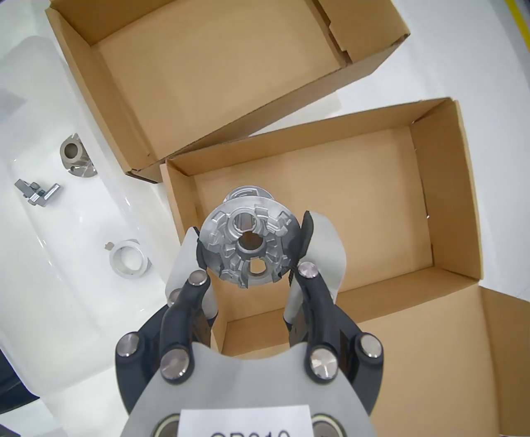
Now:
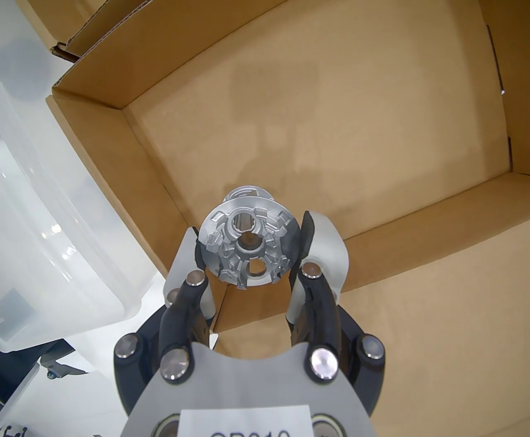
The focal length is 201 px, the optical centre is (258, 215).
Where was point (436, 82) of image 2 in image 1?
[355, 202]
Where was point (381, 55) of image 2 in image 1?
[323, 185]
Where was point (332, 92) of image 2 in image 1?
[293, 203]
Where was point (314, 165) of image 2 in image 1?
hidden
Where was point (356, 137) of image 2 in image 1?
hidden
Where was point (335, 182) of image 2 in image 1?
hidden
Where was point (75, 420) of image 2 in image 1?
out of view
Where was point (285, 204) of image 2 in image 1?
hidden
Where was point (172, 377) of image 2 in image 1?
on the gripper
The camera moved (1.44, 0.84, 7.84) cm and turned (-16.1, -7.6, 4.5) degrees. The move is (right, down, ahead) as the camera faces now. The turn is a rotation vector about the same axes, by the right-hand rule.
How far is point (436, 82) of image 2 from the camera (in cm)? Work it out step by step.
Same point in image 1: (355, 202)
Lens distortion: too large to triangulate
Depth by eye ≈ 13.9 cm
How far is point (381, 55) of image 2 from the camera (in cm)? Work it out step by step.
Same point in image 1: (323, 185)
Lens distortion: too large to triangulate
Depth by eye ≈ 13.8 cm
